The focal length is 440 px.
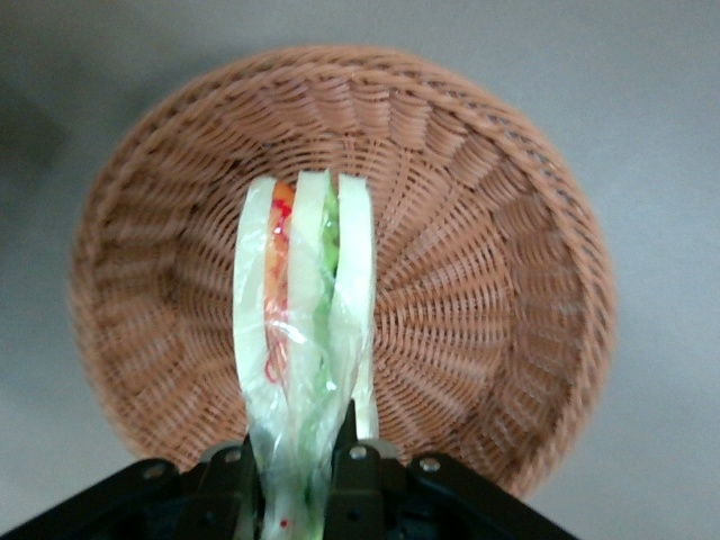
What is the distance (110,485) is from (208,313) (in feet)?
0.607

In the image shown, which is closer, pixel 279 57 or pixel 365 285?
pixel 365 285

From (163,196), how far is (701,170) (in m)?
0.305

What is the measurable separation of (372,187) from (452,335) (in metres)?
0.104

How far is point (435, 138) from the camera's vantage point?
0.223 m

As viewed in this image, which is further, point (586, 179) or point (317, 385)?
point (586, 179)

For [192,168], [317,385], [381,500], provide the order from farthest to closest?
[192,168], [317,385], [381,500]

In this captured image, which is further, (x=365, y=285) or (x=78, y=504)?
(x=365, y=285)

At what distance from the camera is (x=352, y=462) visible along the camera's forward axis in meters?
0.112

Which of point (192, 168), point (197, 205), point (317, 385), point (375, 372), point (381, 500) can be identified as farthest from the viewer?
point (375, 372)

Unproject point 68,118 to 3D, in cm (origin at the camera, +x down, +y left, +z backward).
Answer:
(-9.6, 18.1, -26.6)

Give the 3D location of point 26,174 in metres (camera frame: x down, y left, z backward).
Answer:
(-0.065, 0.216, -0.278)

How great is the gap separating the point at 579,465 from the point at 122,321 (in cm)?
32.2

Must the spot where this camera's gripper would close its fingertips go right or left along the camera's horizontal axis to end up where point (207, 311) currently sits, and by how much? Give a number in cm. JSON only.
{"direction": "left", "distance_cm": 8.8}

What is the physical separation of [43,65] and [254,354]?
0.831 ft

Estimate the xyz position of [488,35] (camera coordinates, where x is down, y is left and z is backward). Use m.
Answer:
(-0.131, -0.069, -0.237)

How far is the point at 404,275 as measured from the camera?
0.862 feet

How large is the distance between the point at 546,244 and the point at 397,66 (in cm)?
11.4

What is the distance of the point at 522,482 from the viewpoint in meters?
0.248

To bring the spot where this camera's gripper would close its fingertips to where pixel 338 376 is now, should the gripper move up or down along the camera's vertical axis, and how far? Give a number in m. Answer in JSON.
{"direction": "up", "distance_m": 0.023}

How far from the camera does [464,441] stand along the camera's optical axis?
282 millimetres

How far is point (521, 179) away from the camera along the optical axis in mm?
207

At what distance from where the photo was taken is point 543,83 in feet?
0.793

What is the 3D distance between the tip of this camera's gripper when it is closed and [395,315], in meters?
0.116

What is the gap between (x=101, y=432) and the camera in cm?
33.4

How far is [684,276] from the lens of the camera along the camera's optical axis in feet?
0.874

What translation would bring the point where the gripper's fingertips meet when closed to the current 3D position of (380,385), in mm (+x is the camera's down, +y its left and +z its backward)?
(20, -24, -123)
